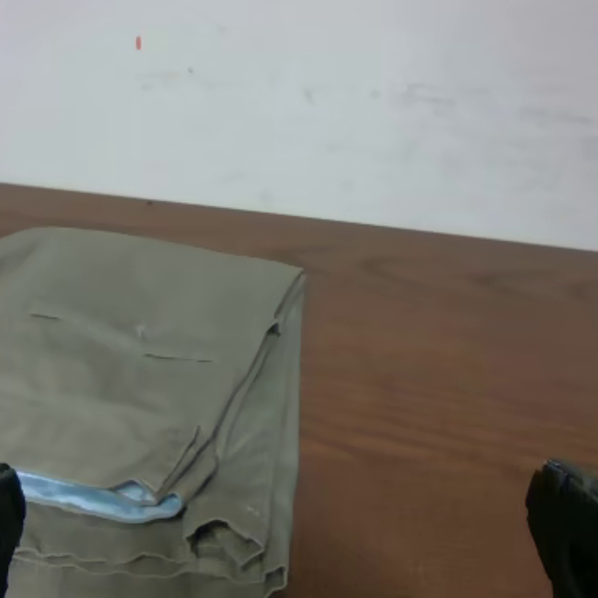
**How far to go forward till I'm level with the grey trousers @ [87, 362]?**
207 millimetres along the approach axis.

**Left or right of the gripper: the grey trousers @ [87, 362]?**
Hmm, left.

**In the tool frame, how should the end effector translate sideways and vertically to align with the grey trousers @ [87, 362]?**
Shift 116 millimetres left and 107 millimetres down.

